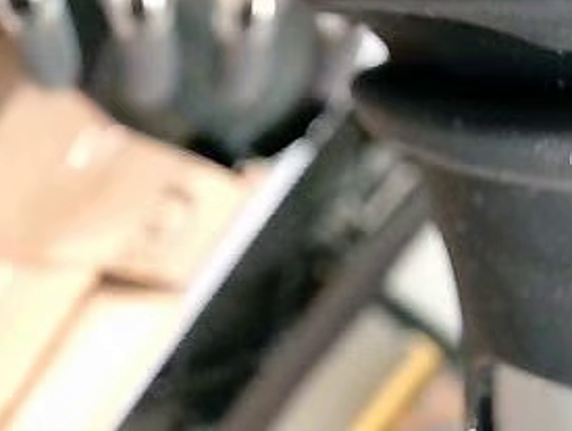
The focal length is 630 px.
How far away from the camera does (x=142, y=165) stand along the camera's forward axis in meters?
0.365

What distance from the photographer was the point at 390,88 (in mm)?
74

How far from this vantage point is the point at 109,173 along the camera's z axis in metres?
0.344

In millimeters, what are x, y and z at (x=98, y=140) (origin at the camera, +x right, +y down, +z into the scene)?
(-98, -40, 317)

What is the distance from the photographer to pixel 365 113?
0.259ft

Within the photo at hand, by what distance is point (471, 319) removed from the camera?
0.273 ft

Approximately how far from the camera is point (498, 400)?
0.085 m

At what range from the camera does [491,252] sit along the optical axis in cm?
7.5

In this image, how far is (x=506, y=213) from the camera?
0.070 m

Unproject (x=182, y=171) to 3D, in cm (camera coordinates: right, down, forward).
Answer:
(-6.9, -2.9, 41.2)

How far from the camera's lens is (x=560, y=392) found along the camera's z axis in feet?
0.249

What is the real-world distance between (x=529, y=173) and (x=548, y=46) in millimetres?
11

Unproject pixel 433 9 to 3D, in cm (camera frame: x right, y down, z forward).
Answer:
(1.3, -1.9, 6.1)
